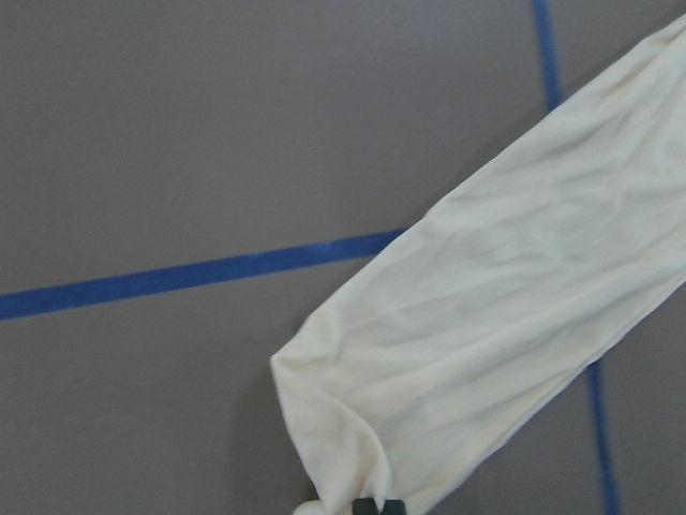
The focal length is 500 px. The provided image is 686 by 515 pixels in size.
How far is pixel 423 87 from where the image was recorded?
247 mm

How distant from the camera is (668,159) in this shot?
276 mm

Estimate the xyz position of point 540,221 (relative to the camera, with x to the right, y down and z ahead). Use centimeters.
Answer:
(10.0, -2.0, 25.2)

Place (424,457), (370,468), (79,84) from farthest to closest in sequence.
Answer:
1. (424,457)
2. (79,84)
3. (370,468)

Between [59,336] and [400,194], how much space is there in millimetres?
159

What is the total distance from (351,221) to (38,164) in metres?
0.132

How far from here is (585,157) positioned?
0.261 m

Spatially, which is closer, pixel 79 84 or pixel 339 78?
pixel 79 84

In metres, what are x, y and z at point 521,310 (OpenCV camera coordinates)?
(0.088, 0.025, 0.246)

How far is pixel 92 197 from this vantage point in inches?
8.05

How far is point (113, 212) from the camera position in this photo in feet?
0.676

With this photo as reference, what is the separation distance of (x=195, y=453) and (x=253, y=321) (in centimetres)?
5.9

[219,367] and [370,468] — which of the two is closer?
[370,468]

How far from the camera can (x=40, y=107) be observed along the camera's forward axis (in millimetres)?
202

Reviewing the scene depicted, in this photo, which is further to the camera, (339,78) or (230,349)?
(339,78)

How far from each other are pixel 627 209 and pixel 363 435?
0.186 metres

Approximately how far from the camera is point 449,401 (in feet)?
0.765

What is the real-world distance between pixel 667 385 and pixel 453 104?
19.2 centimetres

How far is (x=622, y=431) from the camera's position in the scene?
0.857 ft

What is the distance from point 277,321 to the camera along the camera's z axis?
0.220 meters

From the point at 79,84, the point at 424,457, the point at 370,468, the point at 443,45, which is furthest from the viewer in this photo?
the point at 443,45

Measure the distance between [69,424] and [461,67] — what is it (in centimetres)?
24.1

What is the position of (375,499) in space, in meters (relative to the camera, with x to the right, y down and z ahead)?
(0.011, 0.084, 0.175)
